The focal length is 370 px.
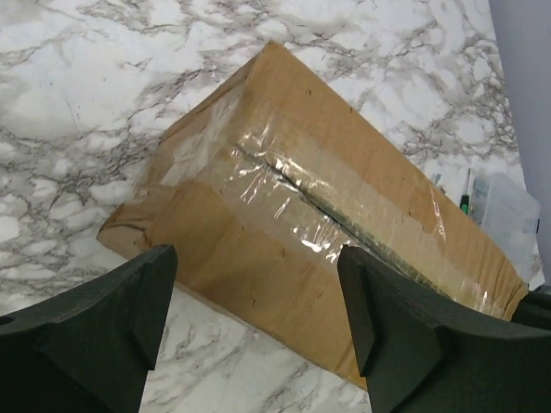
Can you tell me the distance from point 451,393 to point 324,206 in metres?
0.138

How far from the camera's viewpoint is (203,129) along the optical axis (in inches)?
8.72

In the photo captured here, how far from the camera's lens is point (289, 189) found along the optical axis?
0.612 feet

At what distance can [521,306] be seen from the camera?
1.011ft

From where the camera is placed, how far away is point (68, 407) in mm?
73

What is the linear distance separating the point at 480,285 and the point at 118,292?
26.8cm

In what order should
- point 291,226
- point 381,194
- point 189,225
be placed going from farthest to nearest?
1. point 381,194
2. point 291,226
3. point 189,225

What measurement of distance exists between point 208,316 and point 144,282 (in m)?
0.284

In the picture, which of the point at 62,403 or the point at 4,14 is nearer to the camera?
the point at 62,403

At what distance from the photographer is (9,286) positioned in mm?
297

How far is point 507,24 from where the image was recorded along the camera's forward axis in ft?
2.241

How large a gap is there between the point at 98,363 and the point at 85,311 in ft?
0.048

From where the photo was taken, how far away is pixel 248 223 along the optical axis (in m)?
0.177

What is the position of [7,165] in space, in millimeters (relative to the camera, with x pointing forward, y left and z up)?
(301, 225, 34)

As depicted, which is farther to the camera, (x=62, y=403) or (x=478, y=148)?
(x=478, y=148)

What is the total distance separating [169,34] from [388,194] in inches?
11.41

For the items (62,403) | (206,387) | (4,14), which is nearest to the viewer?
(62,403)

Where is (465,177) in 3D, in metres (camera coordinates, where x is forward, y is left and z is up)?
(0.611, -0.319, 0.048)

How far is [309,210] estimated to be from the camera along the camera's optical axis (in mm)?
192

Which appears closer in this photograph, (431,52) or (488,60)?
(431,52)

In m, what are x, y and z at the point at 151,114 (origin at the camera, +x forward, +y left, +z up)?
(0.362, 0.123, 0.092)

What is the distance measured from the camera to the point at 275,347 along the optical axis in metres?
0.417

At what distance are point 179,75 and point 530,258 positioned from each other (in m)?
0.645
